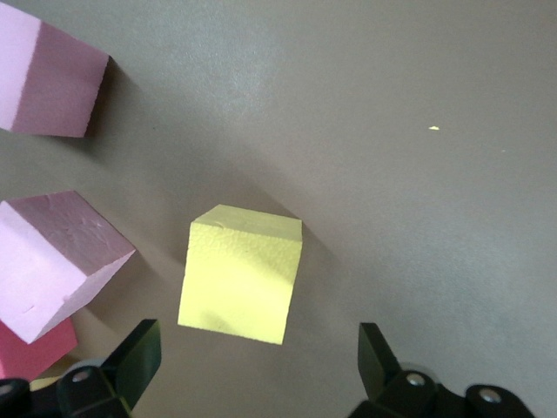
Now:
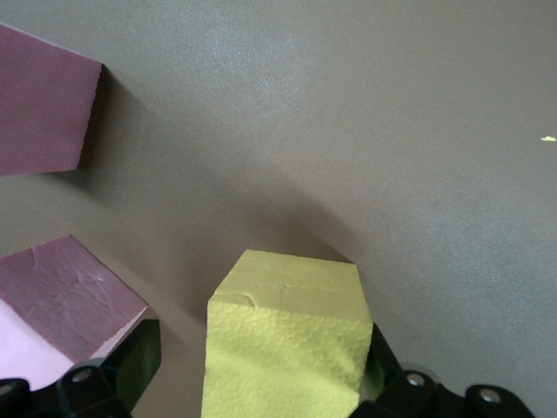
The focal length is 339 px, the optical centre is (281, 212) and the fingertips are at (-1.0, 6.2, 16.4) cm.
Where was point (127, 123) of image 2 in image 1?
[126, 102]
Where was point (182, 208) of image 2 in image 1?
[167, 171]
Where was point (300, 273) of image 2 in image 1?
[258, 219]
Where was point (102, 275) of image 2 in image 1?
[100, 222]
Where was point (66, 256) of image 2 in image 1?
[72, 204]
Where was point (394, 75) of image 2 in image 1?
[329, 76]
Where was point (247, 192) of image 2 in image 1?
[219, 160]
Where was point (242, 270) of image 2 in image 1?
[215, 213]
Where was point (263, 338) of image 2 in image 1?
[228, 251]
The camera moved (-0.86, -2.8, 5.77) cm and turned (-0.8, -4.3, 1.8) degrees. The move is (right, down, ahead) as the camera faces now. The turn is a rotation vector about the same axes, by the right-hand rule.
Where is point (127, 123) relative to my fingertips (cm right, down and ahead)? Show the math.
Same point in image 1: (126, 102)
Lens distortion: small
Without the rotation = (126, 102) rotated by (0.8, 4.3, -1.8) degrees = (152, 105)
Parallax in x = 152 - 127 = 25 px
Pixels from centre = 152 - 281 = -129 px
Depth = (focal length × move right - pixels from centre × move ahead) / parallax = (339 × (-0.86) - (-129) × 5.77) / 25 = (-291.54 - (-744.33)) / 25 = 452.79 / 25 = 18.1 cm
Right of the camera = (x - centre x) × depth / focal length = (127 - 281) × 18.1 / 339 = -8.2 cm
Down from the camera = (y - centre y) × depth / focal length = (123 - 212) × 18.1 / 339 = -4.8 cm
Offset = (right, down, depth) - fingertips = (-8.2, -4.8, 18.1) - (-1.0, 6.2, 16.4) = (-7.2, -11.0, 1.7) cm
Between the fingers? no
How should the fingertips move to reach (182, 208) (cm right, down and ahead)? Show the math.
Same point in image 1: (167, 171)
Lens distortion: small
Without the rotation = (167, 171) rotated by (0.8, 4.3, -1.8) degrees = (193, 170)
Parallax in y = 170 - 208 = -38 px
Pixels from centre = 170 - 212 = -42 px
Depth = (focal length × move down - pixels from centre × move ahead) / parallax = (339 × (-2.8) - (-42) × 5.77) / (-38) = (-949.2 - (-242.34)) / (-38) = -706.86 / (-38) = 18.6 cm
Right of the camera = (x - centre x) × depth / focal length = (182 - 281) × 18.6 / 339 = -5.4 cm
Down from the camera = (y - centre y) × depth / focal length = (208 - 212) × 18.6 / 339 = -0.2 cm
Offset = (right, down, depth) - fingertips = (-5.4, -0.2, 18.6) - (-1.0, 6.2, 16.4) = (-4.4, -6.4, 2.2) cm
Between the fingers? no
